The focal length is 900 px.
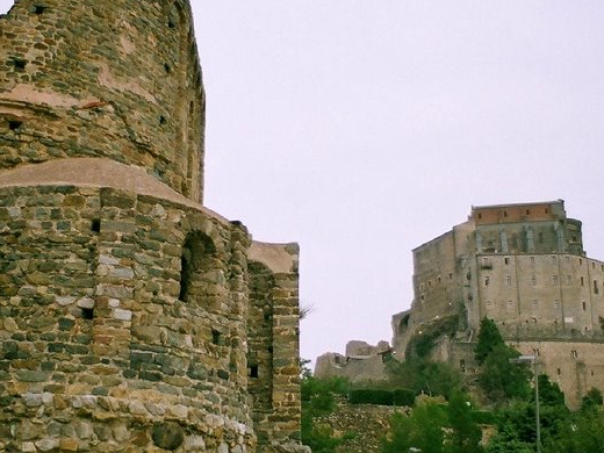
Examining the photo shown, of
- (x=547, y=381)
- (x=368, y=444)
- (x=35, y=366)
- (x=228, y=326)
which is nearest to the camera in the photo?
(x=35, y=366)

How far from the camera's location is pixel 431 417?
52.1 meters

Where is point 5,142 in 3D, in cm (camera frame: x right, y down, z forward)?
(-490, -139, 1475)

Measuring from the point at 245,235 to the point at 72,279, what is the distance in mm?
3697

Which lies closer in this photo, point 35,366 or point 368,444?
point 35,366

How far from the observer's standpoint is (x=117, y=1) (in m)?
16.7

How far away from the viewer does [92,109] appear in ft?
51.5

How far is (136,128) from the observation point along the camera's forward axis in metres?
16.4

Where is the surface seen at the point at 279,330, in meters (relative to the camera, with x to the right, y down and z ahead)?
(-0.44, 2.03, 17.46)

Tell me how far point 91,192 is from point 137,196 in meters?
0.70

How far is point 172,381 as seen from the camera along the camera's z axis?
1312 centimetres

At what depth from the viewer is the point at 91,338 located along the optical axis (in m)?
12.6

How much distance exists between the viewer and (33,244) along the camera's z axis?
12988 millimetres

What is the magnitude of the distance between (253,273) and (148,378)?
5438mm

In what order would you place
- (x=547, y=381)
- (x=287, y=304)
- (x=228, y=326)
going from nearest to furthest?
(x=228, y=326) < (x=287, y=304) < (x=547, y=381)

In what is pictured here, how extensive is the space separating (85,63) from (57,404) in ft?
21.4

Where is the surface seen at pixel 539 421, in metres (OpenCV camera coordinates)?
(8.07, 6.62, 30.58)

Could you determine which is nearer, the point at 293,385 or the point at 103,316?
the point at 103,316

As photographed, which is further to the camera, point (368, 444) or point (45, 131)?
point (368, 444)

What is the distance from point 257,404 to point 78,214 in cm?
594

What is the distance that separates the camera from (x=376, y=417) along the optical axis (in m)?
64.2

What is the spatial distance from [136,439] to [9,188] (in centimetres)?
417

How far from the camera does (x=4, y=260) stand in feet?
42.6
